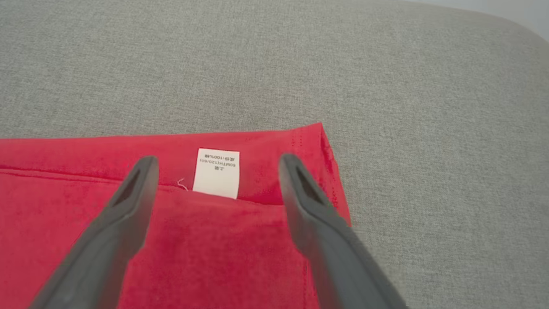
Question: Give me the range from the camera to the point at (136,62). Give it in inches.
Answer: 9.3 in.

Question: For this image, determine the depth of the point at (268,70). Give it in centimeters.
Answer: 25.6 cm.

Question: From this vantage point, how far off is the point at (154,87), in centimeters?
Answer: 22.6 cm.

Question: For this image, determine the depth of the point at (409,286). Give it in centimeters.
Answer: 19.3 cm.

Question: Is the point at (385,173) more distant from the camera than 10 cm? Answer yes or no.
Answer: Yes.

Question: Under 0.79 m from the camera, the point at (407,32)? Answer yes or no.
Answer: Yes.

